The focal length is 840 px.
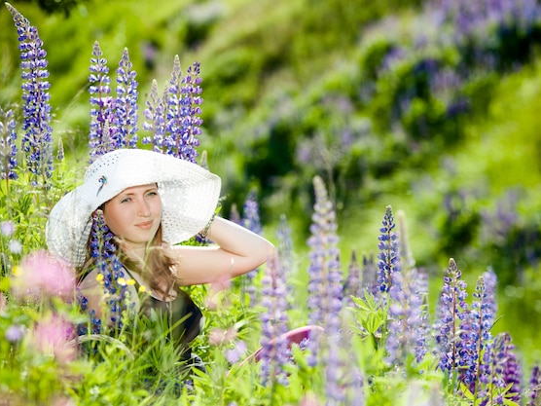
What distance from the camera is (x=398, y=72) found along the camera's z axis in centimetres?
1031

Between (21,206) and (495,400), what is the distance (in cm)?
251

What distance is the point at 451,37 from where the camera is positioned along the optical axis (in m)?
10.4

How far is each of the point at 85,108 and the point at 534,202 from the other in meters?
6.90

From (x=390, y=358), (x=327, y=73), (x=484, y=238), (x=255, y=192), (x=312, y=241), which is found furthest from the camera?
(x=327, y=73)

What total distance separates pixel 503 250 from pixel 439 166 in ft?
5.22

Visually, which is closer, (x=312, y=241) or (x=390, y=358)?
(x=312, y=241)

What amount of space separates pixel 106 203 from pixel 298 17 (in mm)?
9186

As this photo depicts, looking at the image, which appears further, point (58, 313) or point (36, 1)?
point (36, 1)

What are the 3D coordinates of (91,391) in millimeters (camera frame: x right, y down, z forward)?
(-630, 666, 2967)

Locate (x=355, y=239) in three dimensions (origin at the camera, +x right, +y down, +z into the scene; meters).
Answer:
(0.88, 0.37, 8.72)

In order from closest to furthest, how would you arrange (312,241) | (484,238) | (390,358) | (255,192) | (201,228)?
(312,241), (390,358), (201,228), (255,192), (484,238)

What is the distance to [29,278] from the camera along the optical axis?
3.07 m

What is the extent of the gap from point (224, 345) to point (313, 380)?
778 millimetres

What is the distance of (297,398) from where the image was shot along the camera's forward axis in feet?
9.30

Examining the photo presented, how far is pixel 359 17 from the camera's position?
1227cm

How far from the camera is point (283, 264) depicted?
5.80m

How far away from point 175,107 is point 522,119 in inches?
211

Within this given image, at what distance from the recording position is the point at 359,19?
12227 millimetres

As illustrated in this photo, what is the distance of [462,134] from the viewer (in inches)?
366

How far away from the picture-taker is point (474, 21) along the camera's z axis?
33.9ft

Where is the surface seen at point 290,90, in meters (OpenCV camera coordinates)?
(0.27, -1.53, 11.37)

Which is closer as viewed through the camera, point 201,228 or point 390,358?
point 390,358
